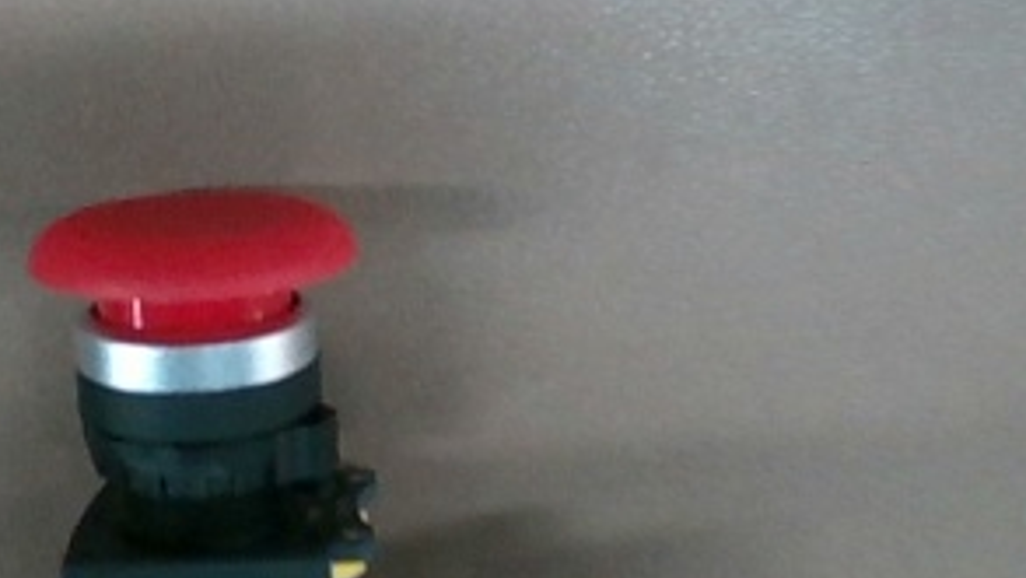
How much length does the red button seen at (176, 264) have in cm? -> 3.7 cm
The red button seen at (176, 264) — depth in cm? -> 15.5 cm
